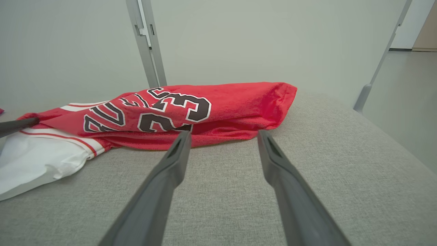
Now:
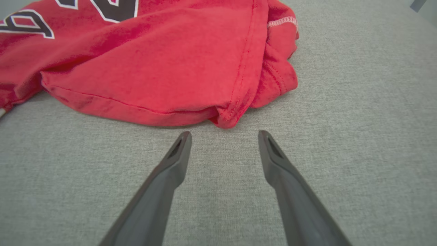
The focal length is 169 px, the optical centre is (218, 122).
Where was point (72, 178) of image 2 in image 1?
out of view
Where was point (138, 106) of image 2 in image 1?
hidden
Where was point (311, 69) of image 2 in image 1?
hidden
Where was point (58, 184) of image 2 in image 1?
out of view
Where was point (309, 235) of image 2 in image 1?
on the gripper
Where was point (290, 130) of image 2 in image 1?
[260, 209]
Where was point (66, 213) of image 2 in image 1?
out of view
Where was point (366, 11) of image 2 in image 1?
[313, 113]
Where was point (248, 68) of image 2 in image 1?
moved
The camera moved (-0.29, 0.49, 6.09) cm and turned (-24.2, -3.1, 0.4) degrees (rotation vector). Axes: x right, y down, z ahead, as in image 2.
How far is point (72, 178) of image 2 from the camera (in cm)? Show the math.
In image 1: out of view, so can't triangulate
Estimated depth ~ 12.8 cm
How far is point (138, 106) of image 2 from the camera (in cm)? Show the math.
In image 1: hidden, so can't triangulate
Estimated depth ~ 13.5 cm
